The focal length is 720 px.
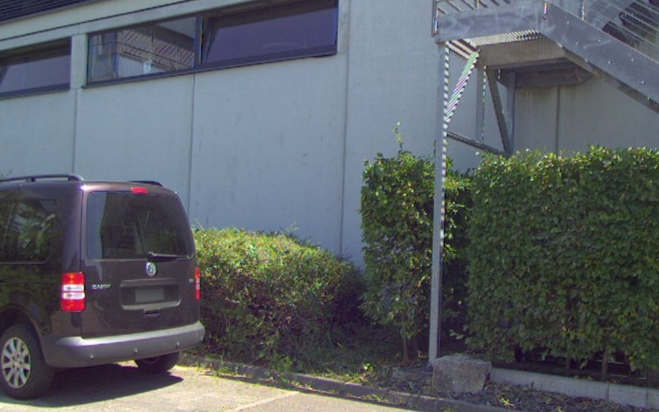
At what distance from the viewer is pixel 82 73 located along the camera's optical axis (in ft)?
43.0

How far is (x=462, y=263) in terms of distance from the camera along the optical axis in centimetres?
663

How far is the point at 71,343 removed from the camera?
5650mm

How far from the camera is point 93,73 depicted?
13.3 metres

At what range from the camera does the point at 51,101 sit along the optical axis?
13.3m

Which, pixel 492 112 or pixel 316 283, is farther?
pixel 492 112

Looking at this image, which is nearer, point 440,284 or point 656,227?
point 656,227

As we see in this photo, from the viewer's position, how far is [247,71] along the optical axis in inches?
429

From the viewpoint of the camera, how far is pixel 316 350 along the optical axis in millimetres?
7333

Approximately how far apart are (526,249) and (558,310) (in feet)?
1.88

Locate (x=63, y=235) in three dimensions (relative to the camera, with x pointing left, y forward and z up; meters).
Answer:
(2.16, 5.82, -0.23)

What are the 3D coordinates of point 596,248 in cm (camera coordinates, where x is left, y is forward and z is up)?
(-218, 598, -34)

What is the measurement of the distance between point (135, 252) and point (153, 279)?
0.33 meters

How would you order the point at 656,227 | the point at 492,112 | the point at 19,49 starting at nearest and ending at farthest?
the point at 656,227 < the point at 492,112 < the point at 19,49

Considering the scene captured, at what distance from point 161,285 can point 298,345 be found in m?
1.60

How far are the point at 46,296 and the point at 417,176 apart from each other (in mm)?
3553

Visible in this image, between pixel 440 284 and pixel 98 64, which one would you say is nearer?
pixel 440 284

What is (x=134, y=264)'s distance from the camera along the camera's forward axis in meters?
6.25

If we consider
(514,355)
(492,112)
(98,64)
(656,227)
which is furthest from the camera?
(98,64)

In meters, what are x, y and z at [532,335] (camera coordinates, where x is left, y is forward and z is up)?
(-1.77, 6.35, -1.09)

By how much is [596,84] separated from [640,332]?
10.8 feet

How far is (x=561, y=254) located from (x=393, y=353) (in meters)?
2.05

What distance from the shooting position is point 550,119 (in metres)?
8.53
